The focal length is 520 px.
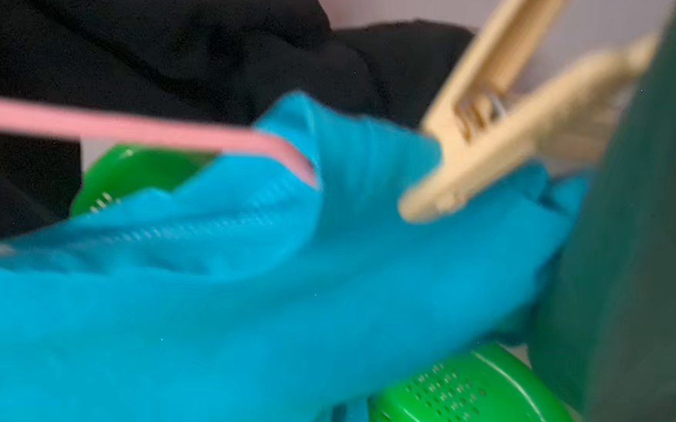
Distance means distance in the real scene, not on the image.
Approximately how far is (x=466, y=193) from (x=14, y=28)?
0.184 m

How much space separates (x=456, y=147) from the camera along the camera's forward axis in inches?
5.73

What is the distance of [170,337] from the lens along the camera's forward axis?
0.152 meters

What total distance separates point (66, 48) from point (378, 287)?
0.563ft

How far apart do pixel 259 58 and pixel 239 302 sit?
229mm

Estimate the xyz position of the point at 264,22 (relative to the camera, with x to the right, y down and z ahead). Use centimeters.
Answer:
(-5.0, -10.8, 33.9)

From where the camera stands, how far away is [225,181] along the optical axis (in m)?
0.147

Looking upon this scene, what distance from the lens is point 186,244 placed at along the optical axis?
0.134m

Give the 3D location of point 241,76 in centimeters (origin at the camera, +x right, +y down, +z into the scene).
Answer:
(-6.5, -7.9, 34.0)

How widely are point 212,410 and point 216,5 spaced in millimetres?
204

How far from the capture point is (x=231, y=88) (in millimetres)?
340

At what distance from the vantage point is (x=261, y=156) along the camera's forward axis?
0.138 m

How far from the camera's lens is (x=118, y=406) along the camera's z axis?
16.7cm

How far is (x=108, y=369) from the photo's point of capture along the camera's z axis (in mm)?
154

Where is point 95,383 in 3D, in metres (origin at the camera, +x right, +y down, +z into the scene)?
(-0.082, 0.054, 0.157)

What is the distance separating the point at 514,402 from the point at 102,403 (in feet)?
0.665

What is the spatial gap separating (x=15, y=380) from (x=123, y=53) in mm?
168

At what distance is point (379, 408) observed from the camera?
1.139ft
